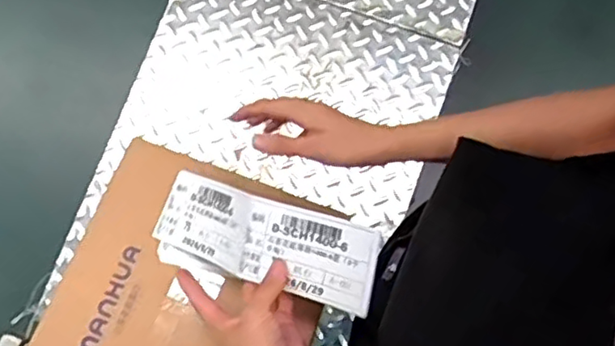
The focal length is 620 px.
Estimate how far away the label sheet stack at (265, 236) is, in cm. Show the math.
Opposite edges: (159, 216), (373, 276)
True span ~ 20.8 cm
Span in pixels = sqrt((373 - 159)**2 + (276 - 216)**2) = 222 px
Depth = focal length * true span / span in pixels = 620 * 20.8 / 222 = 58.1 cm
